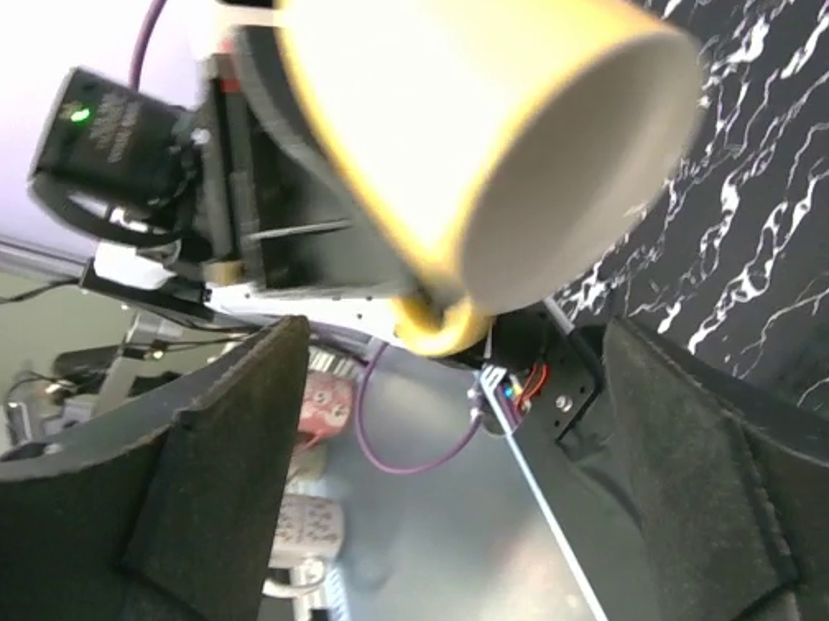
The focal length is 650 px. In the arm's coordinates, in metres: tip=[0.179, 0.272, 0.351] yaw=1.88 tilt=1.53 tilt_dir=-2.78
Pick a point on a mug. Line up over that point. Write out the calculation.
Mug: pixel (502, 109)
Going straight down, the gripper lands: right of the image
Offset right in the image ≈ 0.042 m (measured parallel to the ground, though from here the point appears left of the landing spot)
Offset up in the image ≈ 0.021 m
Image right, in the arm's axes = (cos(yaw), sin(yaw)) = (cos(1.88), sin(1.88)) = (-0.304, 0.953)
Image up, in the arm's axes = (-sin(yaw), cos(yaw)) = (-0.953, -0.304)
Move = offset right × image right + offset up × image up = 0.042 × (-0.304, 0.953) + 0.021 × (-0.953, -0.304) = (-0.033, 0.034) m
Goal = tip + move = (0.179, 0.272) + (-0.033, 0.034) = (0.146, 0.306) m
Length of the move = √((-0.033)² + 0.034²) = 0.047 m
Lined up before the move (within 0.02 m)? 0.047 ≥ 0.02, so no
